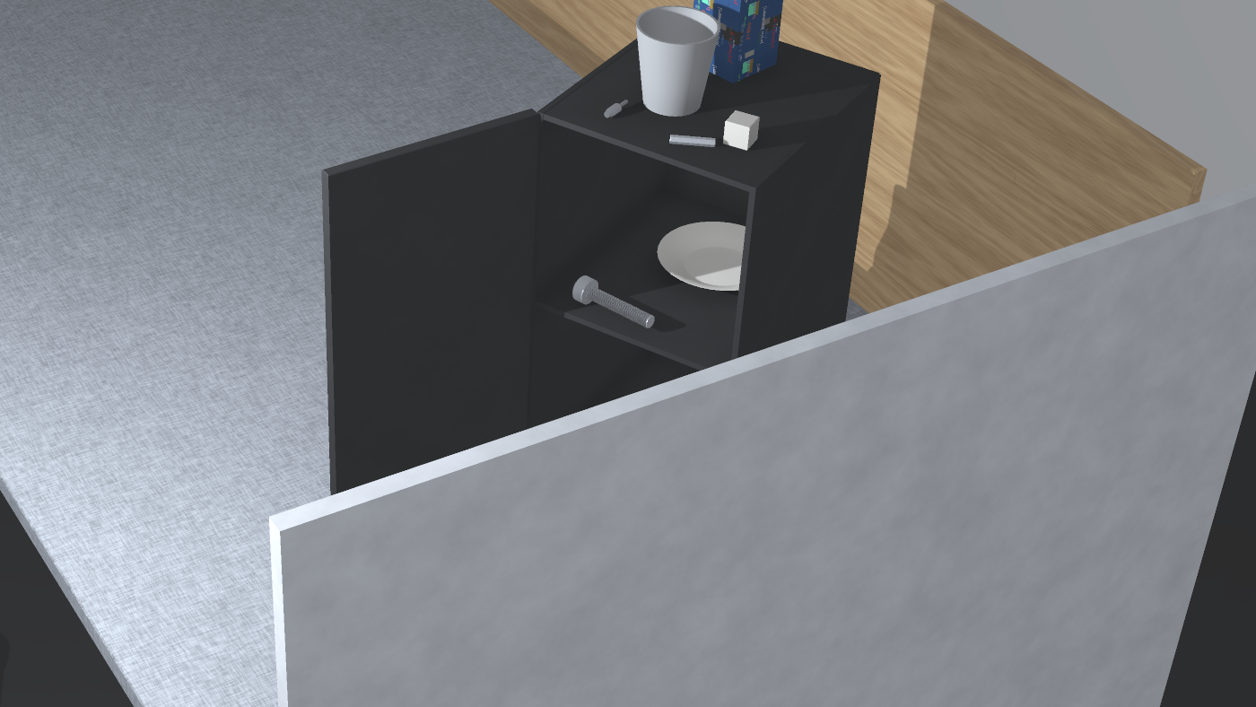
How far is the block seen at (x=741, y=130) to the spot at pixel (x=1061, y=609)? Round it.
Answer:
2 feet
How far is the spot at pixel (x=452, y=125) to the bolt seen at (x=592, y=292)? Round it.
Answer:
3 feet
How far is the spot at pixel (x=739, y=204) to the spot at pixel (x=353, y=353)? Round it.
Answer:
2 feet
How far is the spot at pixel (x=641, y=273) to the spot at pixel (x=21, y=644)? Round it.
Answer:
5 feet
